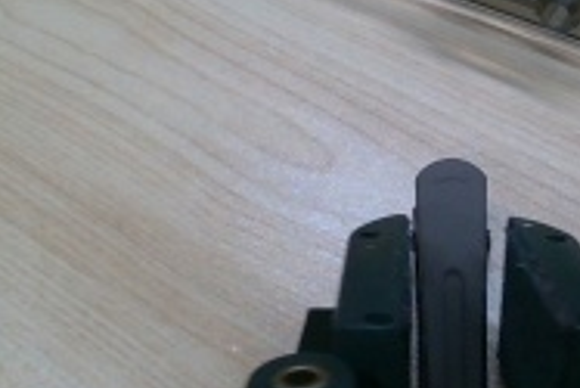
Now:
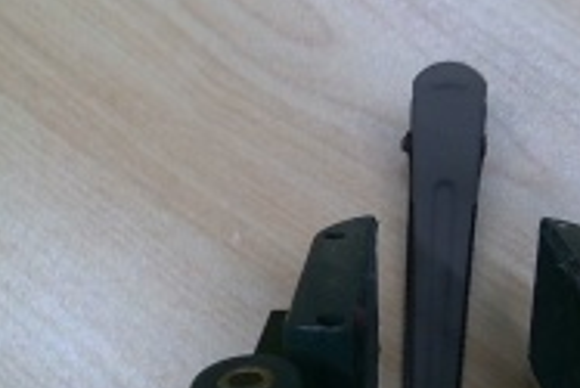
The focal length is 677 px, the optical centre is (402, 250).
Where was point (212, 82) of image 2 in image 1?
[218, 205]
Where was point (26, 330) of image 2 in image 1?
out of view
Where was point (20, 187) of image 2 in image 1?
[15, 309]
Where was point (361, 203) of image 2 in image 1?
hidden
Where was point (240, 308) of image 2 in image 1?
out of view
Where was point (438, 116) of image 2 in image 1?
[443, 207]
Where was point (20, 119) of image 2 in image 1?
[24, 246]
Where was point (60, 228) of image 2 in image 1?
[52, 346]
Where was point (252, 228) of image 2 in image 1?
[255, 336]
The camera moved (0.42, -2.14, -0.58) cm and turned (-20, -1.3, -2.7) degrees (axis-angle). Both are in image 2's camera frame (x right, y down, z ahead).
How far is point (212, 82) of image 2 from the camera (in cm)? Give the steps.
In image 1: (218, 205)
Lens distortion: small
With the camera's turn undone = (218, 205) rotated by (20, 1.3, 2.7) degrees = (227, -57)
Parallax in y = -57 − 82 = -139 px
Pixels from centre = -57 − 250 = -307 px
Depth = (focal length × move down − pixels from centre × move ahead) ÷ parallax = (677 × (-2.14) − (-307) × (-0.58)) ÷ (-139) = (-1448.78 − 178.06) ÷ (-139) = -1626.84 ÷ (-139) = 11.7 cm
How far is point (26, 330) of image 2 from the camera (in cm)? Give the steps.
In image 1: out of view, so can't triangulate
Depth by eye ≈ 11.9 cm
